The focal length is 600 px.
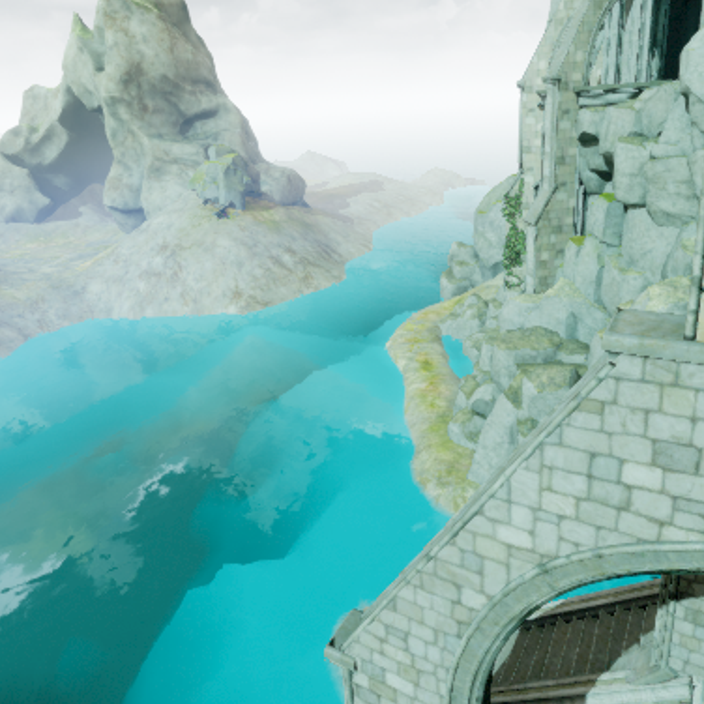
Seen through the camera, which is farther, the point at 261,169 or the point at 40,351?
the point at 261,169

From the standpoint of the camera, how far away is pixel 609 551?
6752 millimetres

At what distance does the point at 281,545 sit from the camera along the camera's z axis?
88.5 ft

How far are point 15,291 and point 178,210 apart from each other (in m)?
15.0

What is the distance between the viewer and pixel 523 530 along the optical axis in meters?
7.31

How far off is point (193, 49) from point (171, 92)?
5473mm

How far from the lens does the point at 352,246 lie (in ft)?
207

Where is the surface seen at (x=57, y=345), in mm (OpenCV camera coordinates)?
(-22251, -688, 45105)

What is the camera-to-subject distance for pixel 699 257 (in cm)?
528

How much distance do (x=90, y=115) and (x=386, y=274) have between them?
131 feet

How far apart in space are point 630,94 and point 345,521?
69.0 feet

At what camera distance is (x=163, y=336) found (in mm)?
46907

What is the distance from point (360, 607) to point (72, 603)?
62.7ft

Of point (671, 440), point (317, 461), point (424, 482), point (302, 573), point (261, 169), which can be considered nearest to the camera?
point (671, 440)

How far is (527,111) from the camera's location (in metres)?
33.0

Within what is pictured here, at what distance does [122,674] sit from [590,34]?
32698 mm

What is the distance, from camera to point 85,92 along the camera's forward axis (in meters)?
61.9

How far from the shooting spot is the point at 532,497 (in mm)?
7080

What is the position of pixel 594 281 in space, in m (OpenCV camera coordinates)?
(10.72, -3.22, 26.44)

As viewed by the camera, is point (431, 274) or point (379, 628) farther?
point (431, 274)

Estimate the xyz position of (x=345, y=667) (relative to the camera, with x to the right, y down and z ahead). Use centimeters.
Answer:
(-11, 492, 998)

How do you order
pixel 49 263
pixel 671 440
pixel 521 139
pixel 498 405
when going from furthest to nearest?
1. pixel 49 263
2. pixel 521 139
3. pixel 498 405
4. pixel 671 440

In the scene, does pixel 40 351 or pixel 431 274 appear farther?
pixel 431 274
